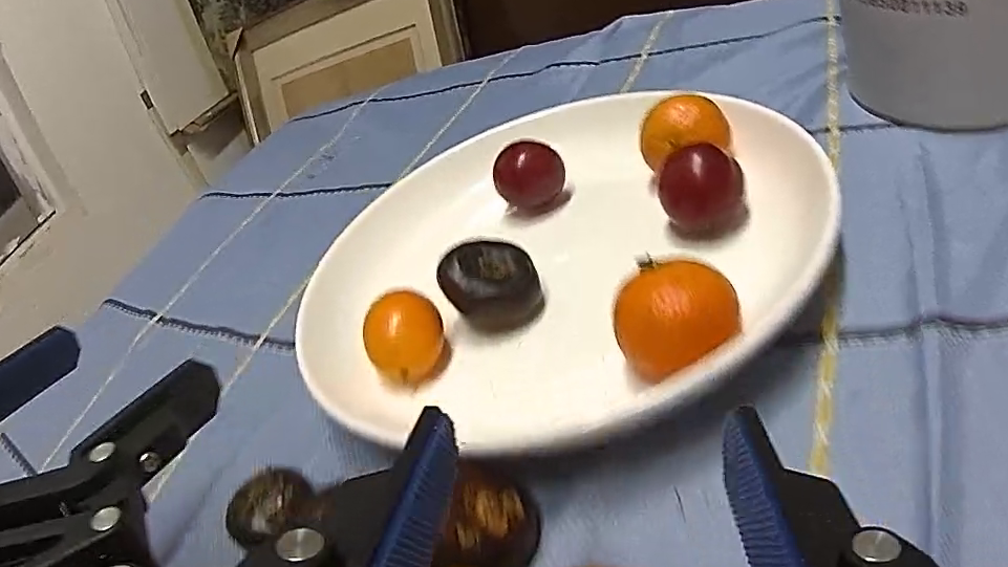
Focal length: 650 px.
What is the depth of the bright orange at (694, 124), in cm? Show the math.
Physical span: about 4.4 cm
Edges: (640, 141), (724, 115)
Apparent span = sqrt((724 - 640)^2 + (141 - 115)^2) = 88 px
Distance = focal length * physical span / apparent span = 650 * 4.4 / 88 = 32.5 cm
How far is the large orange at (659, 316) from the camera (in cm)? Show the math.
Physical span: about 4.3 cm
Edges: (618, 342), (724, 277)
Apparent span = sqrt((724 - 618)^2 + (342 - 277)^2) = 124 px
Distance = focal length * physical span / apparent span = 650 * 4.3 / 124 = 22.5 cm
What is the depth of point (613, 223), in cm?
32.8
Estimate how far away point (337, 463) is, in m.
0.254
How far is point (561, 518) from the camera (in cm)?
20.7
